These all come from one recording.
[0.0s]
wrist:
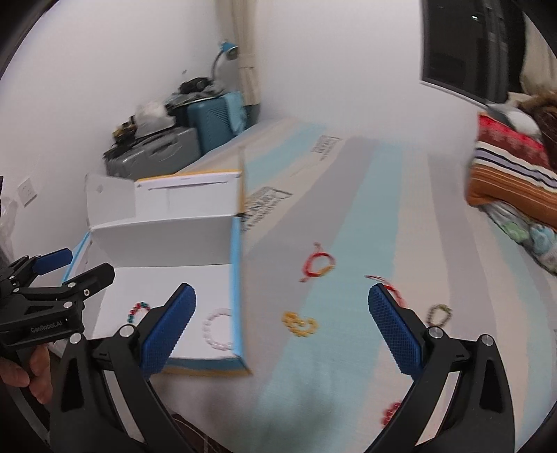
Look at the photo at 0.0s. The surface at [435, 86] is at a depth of 29.0 inches.
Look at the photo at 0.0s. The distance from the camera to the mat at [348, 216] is 22.4 inches.
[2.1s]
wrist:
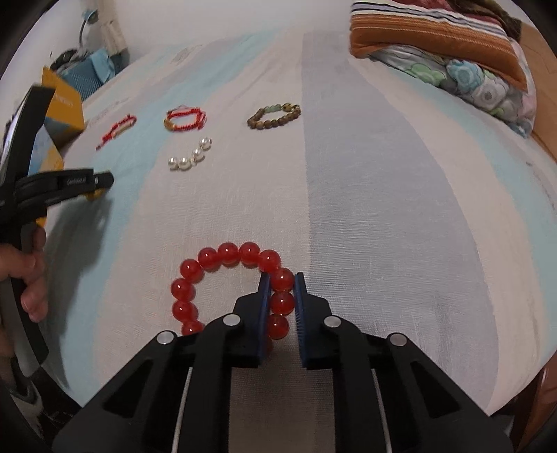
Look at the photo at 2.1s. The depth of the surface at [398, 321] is 4.1 inches.
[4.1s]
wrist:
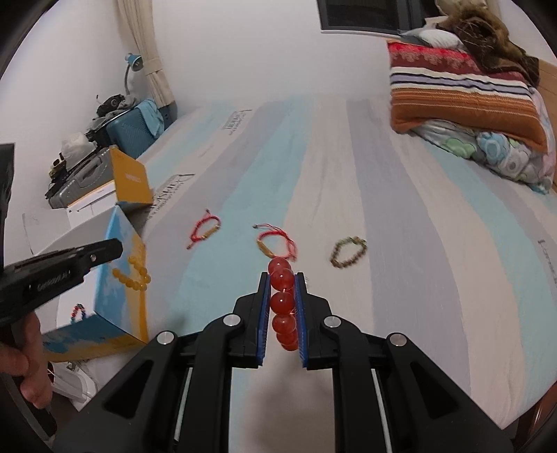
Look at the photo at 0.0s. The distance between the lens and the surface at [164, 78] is 33.0 inches.
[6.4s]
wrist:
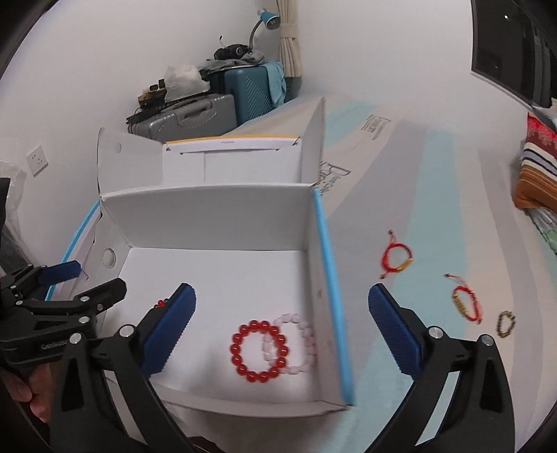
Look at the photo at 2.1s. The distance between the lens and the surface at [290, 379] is 3.5 inches.
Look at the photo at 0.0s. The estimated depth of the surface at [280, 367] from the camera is 10.6 inches.
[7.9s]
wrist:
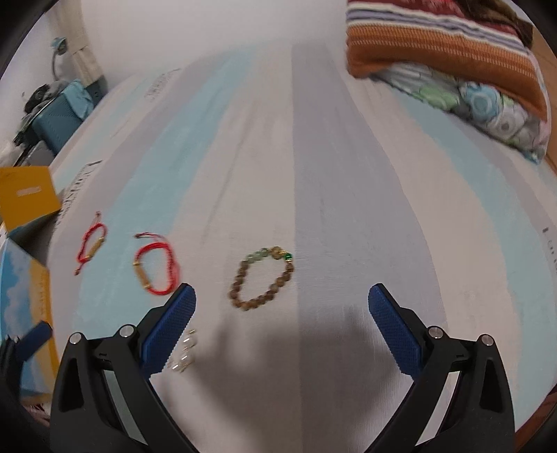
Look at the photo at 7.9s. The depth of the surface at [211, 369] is 5.8 inches.
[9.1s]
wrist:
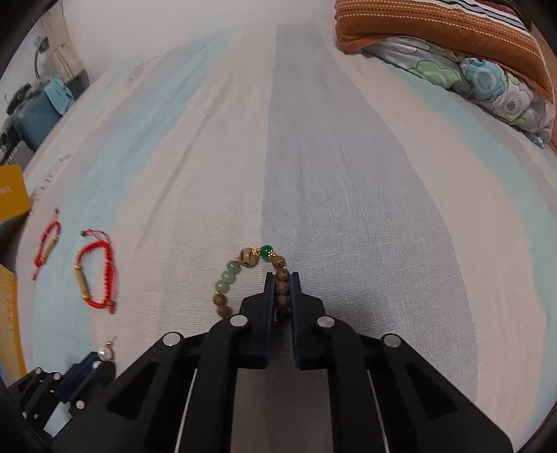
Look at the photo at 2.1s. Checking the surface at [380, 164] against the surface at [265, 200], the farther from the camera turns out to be the surface at [380, 164].
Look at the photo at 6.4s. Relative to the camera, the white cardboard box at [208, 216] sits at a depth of 11.2 inches.
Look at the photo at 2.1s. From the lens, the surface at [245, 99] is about 10.5 inches away.
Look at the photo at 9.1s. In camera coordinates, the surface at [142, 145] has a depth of 9.1 inches.
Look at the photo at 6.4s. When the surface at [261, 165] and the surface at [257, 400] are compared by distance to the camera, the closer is the surface at [257, 400].
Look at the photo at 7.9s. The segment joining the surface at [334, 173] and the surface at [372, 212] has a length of 3.0 inches.
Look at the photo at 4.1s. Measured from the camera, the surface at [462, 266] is 10.5 inches away.
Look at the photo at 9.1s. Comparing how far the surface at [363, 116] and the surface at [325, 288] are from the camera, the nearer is the surface at [325, 288].
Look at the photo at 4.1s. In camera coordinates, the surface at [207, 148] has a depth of 30.0 inches.
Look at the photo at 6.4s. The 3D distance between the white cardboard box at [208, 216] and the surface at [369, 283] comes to 9.7 inches.
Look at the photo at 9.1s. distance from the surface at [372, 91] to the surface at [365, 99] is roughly 1.9 inches
